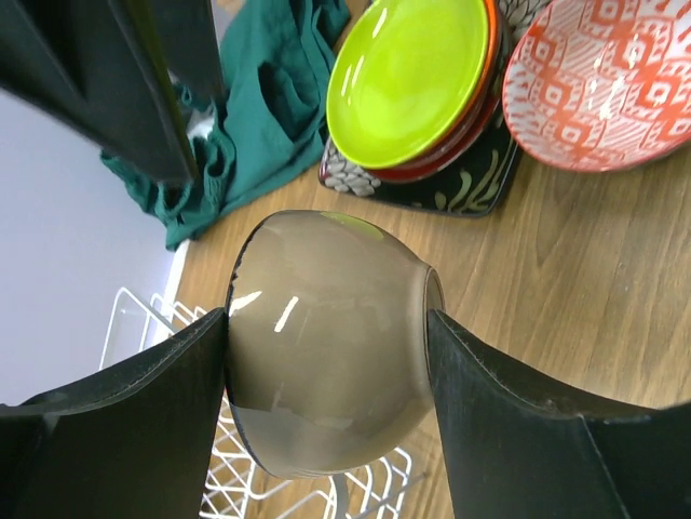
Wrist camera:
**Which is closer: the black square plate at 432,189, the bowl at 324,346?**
The bowl is closer.

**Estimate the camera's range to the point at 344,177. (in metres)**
Roughly 0.396 m from the viewpoint.

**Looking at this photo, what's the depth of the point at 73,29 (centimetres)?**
It's 10.3 cm away.

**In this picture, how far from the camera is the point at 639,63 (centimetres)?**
Depth: 25.1 cm.

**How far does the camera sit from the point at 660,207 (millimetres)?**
Looks like 243 mm.

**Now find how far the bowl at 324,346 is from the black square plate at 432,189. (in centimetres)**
It comes to 23.2 cm.

